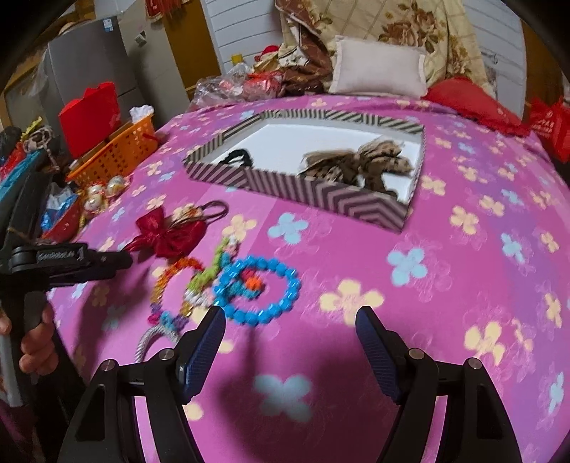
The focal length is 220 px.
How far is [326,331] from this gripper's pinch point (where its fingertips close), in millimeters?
35

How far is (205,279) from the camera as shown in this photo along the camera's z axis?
182 mm

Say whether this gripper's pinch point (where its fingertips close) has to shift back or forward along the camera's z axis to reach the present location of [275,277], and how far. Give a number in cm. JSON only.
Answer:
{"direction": "forward", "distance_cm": 5.1}

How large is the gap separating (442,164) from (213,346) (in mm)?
354

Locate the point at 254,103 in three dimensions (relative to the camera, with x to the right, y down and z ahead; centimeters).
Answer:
(-11.6, -54.4, 65.9)

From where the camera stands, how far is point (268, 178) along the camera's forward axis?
22.7 centimetres

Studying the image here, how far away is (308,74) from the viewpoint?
688 millimetres

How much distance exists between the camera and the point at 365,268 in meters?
0.170

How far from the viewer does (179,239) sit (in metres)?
0.217

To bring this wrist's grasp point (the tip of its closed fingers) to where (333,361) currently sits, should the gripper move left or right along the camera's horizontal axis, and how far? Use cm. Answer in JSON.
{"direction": "right", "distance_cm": 2.9}

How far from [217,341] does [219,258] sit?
0.347 ft

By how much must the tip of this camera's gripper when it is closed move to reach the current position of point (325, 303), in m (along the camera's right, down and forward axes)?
(0.028, 0.001, 0.029)

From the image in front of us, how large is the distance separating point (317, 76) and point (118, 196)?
83.8cm

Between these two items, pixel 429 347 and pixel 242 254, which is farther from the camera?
pixel 242 254

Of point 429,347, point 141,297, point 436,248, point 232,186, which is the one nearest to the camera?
point 429,347

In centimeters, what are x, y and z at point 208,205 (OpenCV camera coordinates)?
(-10.2, -6.2, 26.7)

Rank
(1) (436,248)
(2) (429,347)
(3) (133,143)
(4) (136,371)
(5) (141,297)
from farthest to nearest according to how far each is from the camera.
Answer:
(3) (133,143)
(5) (141,297)
(1) (436,248)
(2) (429,347)
(4) (136,371)

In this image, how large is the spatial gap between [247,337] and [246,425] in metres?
0.066

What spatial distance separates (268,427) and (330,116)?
0.440 m

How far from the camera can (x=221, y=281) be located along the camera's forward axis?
0.562ft

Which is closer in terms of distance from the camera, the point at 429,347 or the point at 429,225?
the point at 429,347

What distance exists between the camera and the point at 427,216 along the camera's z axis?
0.630ft

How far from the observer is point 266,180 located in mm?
230

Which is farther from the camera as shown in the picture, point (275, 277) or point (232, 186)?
point (232, 186)

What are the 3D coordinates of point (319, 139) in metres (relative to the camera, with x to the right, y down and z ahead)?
(0.055, -0.191, 0.331)

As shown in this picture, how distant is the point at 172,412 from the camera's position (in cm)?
4.5

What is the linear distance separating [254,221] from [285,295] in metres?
0.098
